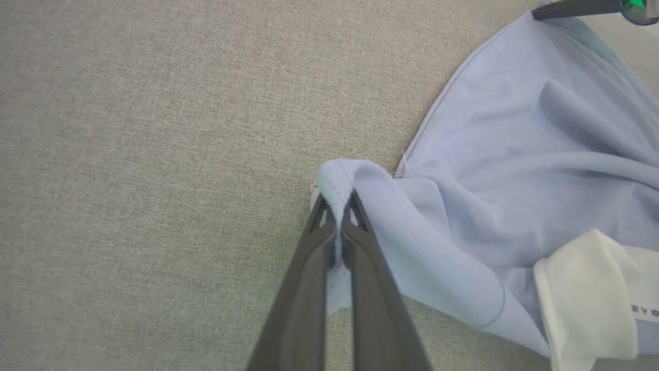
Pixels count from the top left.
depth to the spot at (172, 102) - 14.5 cm
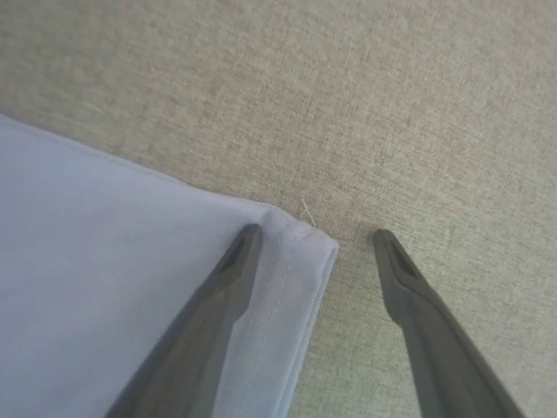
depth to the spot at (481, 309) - 11.2 cm
